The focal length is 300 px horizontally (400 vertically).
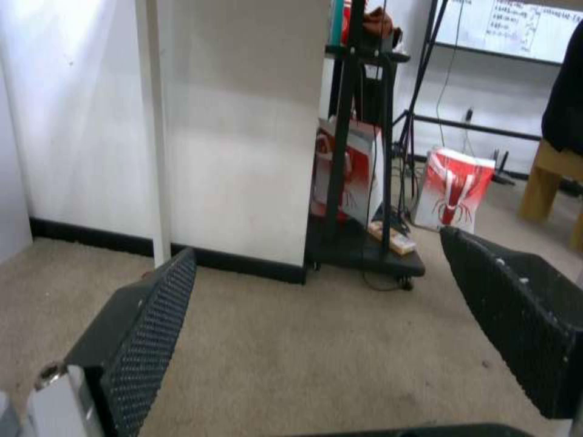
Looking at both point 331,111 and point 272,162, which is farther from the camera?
point 331,111

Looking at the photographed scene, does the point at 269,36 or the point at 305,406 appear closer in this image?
the point at 305,406

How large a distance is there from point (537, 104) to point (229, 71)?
306.1cm

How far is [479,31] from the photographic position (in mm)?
2283

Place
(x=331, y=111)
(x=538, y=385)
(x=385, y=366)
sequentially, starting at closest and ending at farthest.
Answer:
(x=538, y=385)
(x=385, y=366)
(x=331, y=111)

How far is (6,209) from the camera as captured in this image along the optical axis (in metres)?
0.85

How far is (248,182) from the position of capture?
87.6cm

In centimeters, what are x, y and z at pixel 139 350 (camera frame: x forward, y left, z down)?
(7.6, 4.0, 2.5)

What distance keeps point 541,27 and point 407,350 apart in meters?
2.58

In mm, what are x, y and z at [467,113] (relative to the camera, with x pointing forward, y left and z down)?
(2713, -1600, -759)

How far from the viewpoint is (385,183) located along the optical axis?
3.225 ft

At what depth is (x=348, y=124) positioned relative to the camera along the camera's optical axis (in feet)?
3.04

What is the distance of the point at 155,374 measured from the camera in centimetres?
8.5

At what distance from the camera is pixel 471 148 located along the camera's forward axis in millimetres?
2763

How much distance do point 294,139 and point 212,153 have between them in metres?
0.24

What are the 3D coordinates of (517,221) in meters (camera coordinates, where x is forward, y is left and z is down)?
(1.815, -1.381, -0.011)

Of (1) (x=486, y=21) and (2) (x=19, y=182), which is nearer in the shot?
(2) (x=19, y=182)

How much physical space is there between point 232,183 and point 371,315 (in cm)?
50.7

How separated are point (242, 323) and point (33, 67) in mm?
797

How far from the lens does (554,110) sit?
163.6 cm

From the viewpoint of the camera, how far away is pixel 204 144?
85.0cm

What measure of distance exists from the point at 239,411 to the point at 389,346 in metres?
0.42

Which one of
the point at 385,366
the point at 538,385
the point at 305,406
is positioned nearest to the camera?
the point at 538,385
